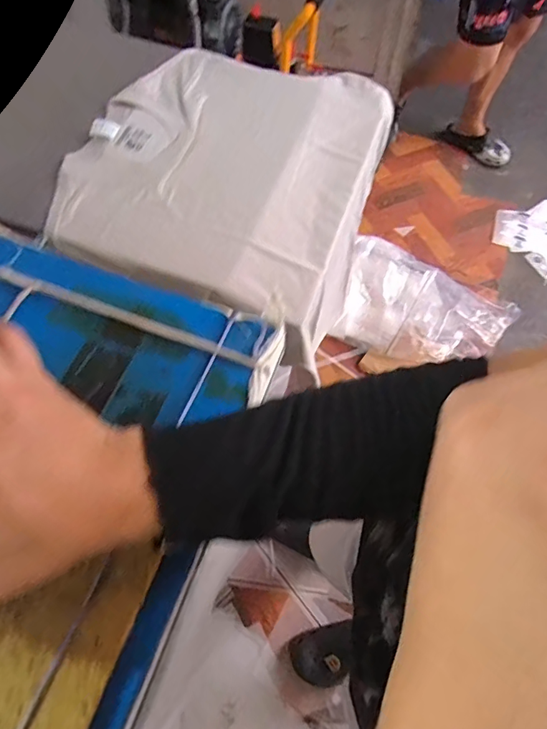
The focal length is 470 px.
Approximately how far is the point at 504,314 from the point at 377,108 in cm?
107.8

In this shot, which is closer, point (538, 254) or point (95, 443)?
point (95, 443)

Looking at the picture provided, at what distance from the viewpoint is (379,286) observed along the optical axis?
5.146 ft

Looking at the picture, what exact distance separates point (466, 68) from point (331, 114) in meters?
1.086

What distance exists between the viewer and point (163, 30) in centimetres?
112.7

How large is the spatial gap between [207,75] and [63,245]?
1.178 feet

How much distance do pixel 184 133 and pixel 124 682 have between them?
2.053 feet

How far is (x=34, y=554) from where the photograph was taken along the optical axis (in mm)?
208

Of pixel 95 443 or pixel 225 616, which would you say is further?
pixel 225 616

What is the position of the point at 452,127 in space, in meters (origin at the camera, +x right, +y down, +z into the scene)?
(0.769, -1.017, 1.996)

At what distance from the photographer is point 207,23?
105.1cm

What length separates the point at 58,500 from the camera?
0.211m

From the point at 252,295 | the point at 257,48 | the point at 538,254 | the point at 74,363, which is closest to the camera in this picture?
the point at 74,363

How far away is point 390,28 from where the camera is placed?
4.524 ft

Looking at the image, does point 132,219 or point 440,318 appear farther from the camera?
point 440,318

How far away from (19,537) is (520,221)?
2.068 metres

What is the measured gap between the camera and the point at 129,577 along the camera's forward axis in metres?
0.300

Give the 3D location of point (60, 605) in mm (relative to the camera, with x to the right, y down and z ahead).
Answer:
(-134, 151, 292)

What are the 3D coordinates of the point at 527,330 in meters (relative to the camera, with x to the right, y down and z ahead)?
(0.931, -0.124, 1.702)

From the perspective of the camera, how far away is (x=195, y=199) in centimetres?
60.5

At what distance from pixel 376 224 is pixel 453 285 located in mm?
394

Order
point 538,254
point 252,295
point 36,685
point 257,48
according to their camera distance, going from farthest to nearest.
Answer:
1. point 538,254
2. point 257,48
3. point 252,295
4. point 36,685

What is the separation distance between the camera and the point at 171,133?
2.129 ft
